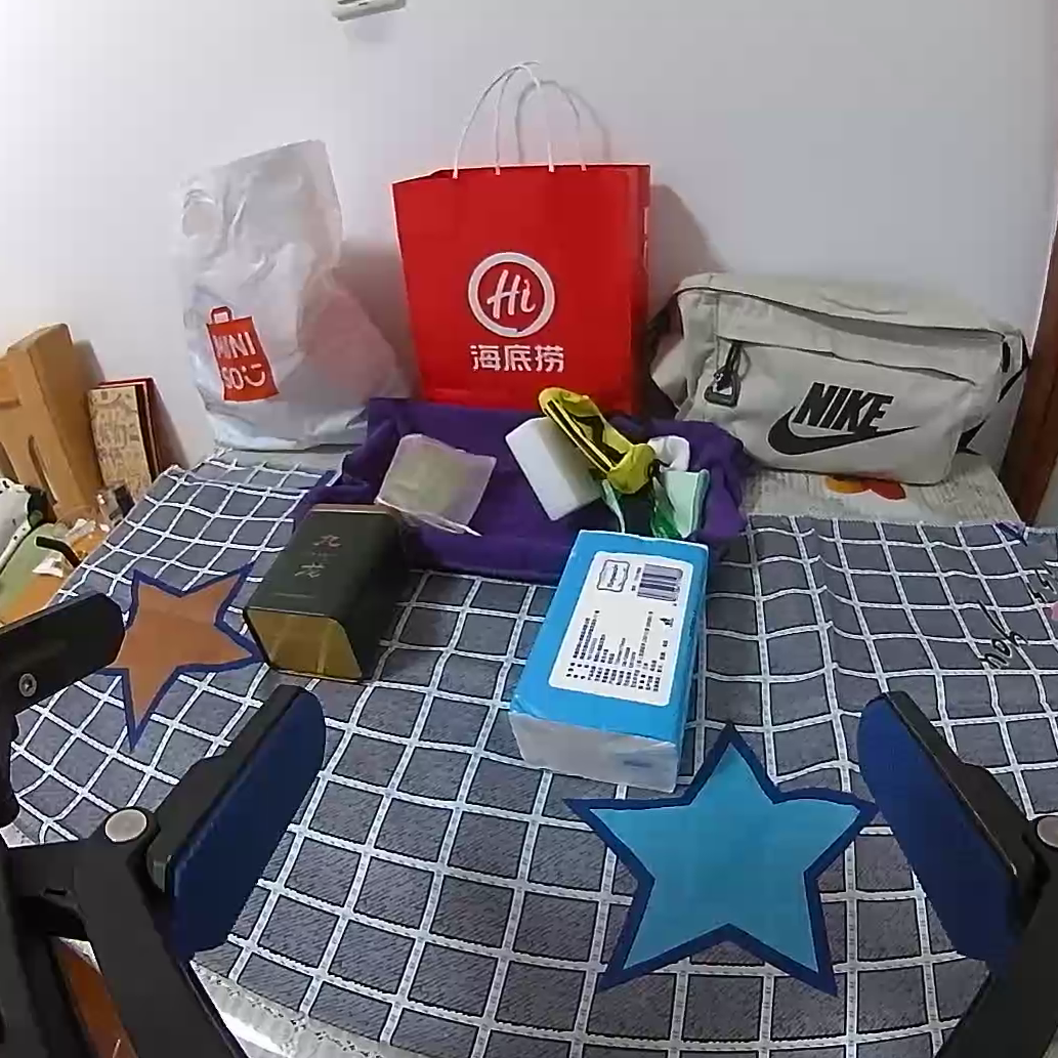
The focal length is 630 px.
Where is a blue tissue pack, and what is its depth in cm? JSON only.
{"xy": [599, 704], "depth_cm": 31.3}
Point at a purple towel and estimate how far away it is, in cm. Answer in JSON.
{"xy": [519, 542], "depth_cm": 45.1}
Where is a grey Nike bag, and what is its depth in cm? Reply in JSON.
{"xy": [821, 376], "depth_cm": 54.3}
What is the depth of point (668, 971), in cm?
23.6
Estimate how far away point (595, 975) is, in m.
0.24
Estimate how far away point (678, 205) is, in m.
0.61
